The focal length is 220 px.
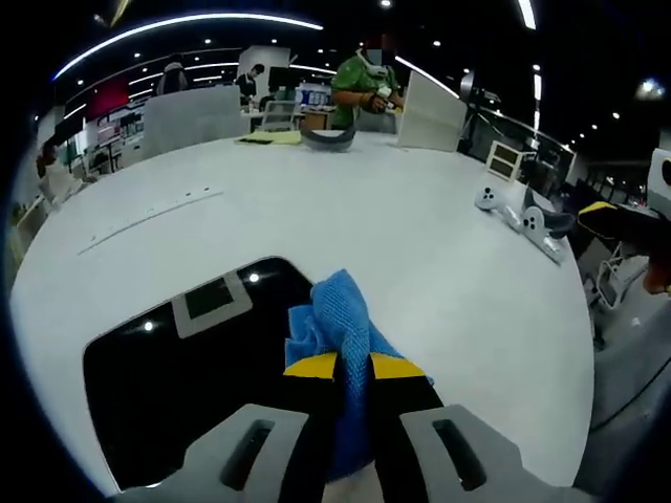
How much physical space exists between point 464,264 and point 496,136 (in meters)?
6.605

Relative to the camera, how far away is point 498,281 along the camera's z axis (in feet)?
0.730

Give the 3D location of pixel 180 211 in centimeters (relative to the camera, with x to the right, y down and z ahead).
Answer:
(-24.1, -6.6, 24.9)

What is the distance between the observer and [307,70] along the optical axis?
4.098m

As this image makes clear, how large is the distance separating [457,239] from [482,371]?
0.195m

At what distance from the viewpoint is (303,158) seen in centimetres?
49.2

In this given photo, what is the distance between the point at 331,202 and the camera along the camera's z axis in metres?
0.312

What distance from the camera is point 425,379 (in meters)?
0.073

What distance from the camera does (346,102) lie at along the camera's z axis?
112.5 centimetres

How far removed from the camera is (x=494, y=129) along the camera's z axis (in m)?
4.395

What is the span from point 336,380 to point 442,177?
2.014 ft

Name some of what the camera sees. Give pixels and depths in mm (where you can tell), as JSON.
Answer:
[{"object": "white board", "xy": [430, 103], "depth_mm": 809}, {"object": "blue mesh cleaning cloth", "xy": [333, 320]}, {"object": "white table", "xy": [346, 210], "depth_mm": 298}, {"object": "grey headset", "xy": [327, 139], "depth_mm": 562}]

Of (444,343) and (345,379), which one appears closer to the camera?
(345,379)

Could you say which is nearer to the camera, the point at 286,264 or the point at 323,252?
the point at 286,264

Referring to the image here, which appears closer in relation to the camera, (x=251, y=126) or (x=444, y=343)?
(x=444, y=343)

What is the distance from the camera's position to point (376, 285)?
194mm

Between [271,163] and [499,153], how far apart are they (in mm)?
1123

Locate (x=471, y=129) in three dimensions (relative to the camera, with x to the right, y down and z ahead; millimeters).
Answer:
(1059, -1097, 1470)
